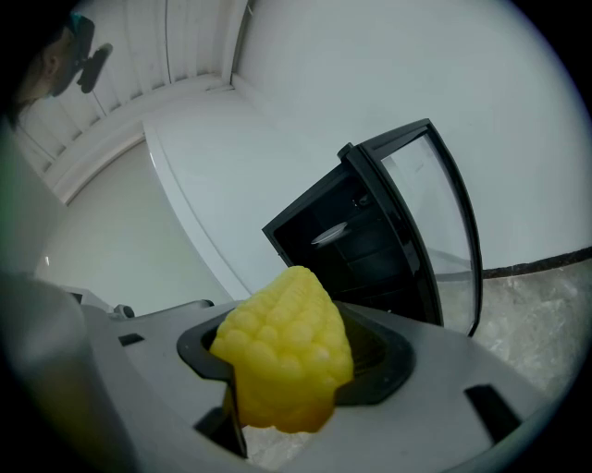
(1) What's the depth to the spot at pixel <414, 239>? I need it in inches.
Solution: 9 in, roughly.
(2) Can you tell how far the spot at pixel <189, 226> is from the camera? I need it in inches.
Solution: Approximately 28 in.
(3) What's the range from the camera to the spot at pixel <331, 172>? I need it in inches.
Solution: 12 in or so.
